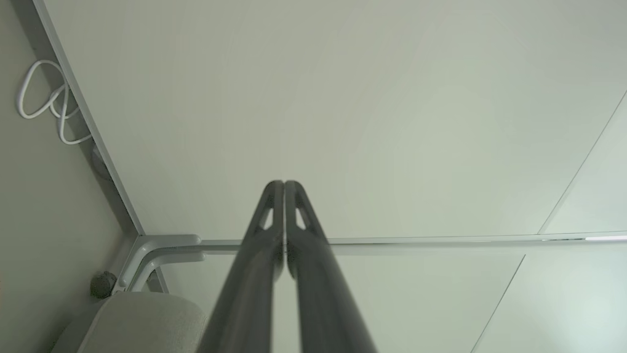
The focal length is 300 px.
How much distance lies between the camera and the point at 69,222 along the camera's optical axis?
0.661m

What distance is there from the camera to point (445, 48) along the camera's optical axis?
0.586 m

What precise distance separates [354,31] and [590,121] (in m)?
0.579

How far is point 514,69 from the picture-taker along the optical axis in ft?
2.014

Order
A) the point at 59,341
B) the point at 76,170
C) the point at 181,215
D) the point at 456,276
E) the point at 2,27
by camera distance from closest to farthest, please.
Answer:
the point at 2,27 < the point at 59,341 < the point at 76,170 < the point at 181,215 < the point at 456,276

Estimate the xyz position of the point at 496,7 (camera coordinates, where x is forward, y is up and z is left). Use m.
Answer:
(0.543, 0.304, -0.329)

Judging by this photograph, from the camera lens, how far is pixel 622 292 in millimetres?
1046

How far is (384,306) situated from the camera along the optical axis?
3.524ft

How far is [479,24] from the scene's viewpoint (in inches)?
22.09

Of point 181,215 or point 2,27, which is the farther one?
point 181,215

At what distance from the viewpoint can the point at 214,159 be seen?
0.715 meters

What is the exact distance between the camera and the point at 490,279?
0.986 meters

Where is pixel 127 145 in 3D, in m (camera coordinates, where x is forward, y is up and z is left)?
(0.681, 0.073, 0.439)

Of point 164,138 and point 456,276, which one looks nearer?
point 164,138

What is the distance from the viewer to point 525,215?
0.866 m

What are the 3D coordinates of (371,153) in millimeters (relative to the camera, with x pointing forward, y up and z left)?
(725, 56, -139)

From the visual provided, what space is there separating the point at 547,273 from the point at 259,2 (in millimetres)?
1118

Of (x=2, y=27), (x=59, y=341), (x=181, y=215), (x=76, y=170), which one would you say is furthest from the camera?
(x=181, y=215)

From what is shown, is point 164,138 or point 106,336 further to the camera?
point 164,138

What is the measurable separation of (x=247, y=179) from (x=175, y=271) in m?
0.494

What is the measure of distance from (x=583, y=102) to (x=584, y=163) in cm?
17.7

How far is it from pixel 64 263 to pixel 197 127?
43.4 cm

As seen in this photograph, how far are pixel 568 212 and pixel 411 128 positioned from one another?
54.5 centimetres
